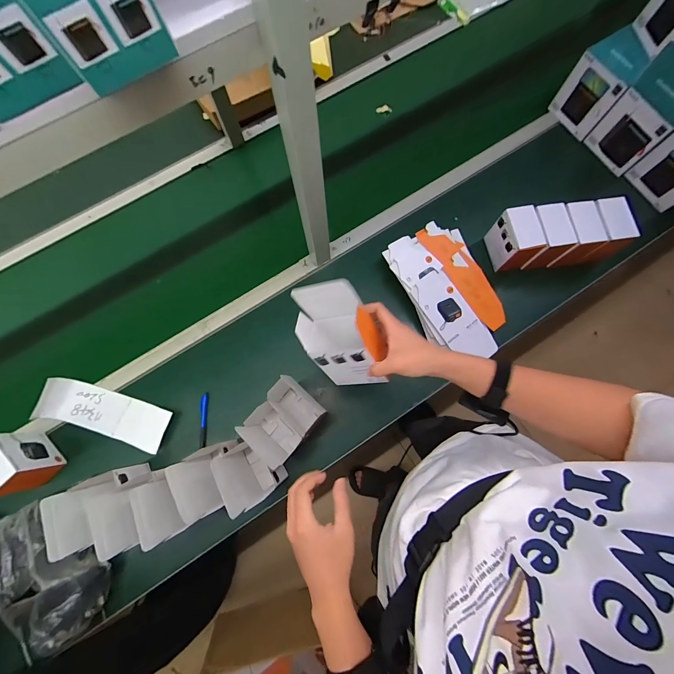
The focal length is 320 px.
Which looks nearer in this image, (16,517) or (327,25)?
(327,25)

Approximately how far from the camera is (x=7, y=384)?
34.86 inches

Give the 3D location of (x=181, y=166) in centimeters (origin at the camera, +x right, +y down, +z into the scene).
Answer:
(-41.2, -45.4, 83.8)

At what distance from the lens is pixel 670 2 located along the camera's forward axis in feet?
2.103

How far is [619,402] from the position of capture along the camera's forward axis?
35.2 cm

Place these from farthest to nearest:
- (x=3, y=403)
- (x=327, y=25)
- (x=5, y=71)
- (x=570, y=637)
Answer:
(x=3, y=403), (x=327, y=25), (x=5, y=71), (x=570, y=637)

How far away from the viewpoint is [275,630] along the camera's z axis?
3.235 ft

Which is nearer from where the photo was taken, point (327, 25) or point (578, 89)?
point (327, 25)

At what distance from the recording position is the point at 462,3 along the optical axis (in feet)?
3.158

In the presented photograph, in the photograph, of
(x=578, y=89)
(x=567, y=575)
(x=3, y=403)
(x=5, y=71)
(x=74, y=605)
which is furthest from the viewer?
(x=3, y=403)

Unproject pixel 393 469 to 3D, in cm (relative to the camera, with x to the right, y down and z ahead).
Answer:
(22.7, 53.5, 127.9)

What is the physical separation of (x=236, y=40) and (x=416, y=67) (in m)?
0.827

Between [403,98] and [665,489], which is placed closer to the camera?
[665,489]

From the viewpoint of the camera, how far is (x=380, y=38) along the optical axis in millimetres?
942

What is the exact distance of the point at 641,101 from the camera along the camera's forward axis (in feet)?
2.240

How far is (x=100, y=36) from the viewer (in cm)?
25.5

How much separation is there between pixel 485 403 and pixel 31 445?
86.4 cm

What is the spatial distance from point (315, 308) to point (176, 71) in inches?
12.14

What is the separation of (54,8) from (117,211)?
2.375ft

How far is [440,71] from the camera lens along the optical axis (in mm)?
913

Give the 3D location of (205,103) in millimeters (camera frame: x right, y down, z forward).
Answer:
(-335, -597, 806)

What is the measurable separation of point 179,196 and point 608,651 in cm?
107.4

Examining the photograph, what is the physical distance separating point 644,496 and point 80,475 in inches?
39.62
